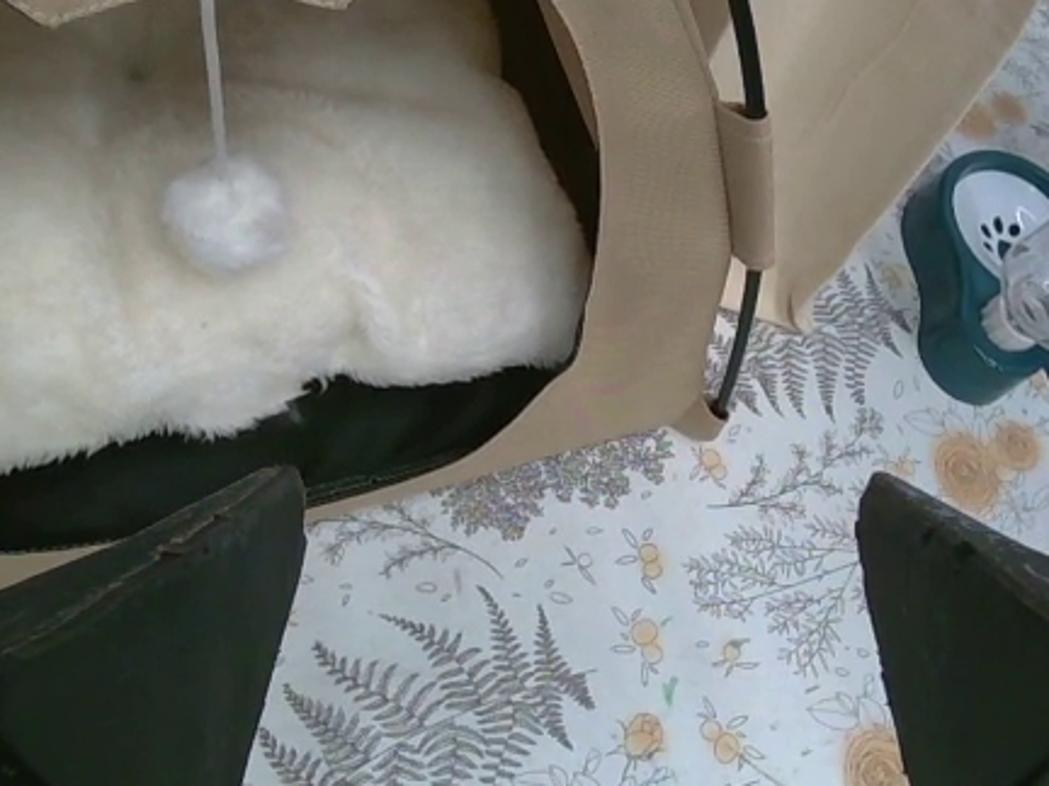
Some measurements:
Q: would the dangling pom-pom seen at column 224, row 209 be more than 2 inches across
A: no
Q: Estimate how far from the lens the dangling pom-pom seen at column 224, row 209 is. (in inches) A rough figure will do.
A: It's roughly 12 inches from the lens.
